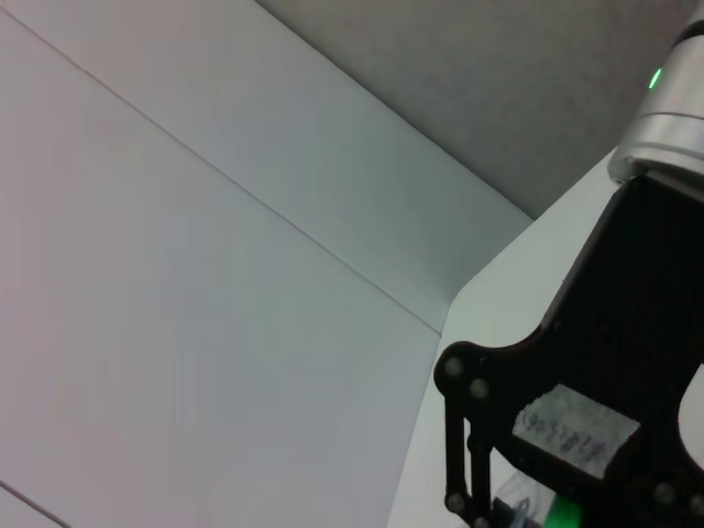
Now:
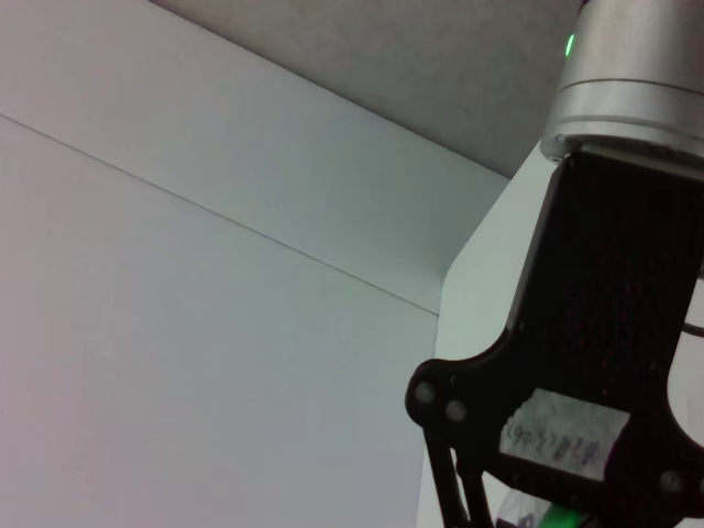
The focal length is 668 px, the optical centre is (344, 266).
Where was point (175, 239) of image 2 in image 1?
[202, 207]
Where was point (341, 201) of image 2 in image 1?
[367, 205]
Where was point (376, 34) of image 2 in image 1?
[433, 51]
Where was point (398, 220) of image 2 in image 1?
[418, 234]
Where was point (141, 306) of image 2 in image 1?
[158, 264]
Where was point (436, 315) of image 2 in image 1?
[438, 333]
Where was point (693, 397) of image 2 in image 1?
hidden
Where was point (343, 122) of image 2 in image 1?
[383, 130]
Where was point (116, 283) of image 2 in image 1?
[138, 237]
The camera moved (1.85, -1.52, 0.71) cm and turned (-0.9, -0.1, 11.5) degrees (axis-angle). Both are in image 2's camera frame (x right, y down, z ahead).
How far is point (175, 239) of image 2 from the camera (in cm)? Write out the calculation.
Same point in image 1: (202, 207)
Lens distortion: small
With the camera's turn undone = (202, 207) rotated by (0.9, 0.1, -11.5) degrees = (193, 226)
Parallax in x = 193 - 175 = 18 px
Pixels from centre = 193 - 344 = -151 px
Depth = (focal length × move right - pixels from centre × move ahead) / parallax = (668 × 1.85 - (-151) × 0.71) / 18 = (1235.8 - (-107.21)) / 18 = 1343.01 / 18 = 74.6 cm
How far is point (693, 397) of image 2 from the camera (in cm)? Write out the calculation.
Same point in image 1: hidden, so can't triangulate
Depth ≈ 39.0 cm
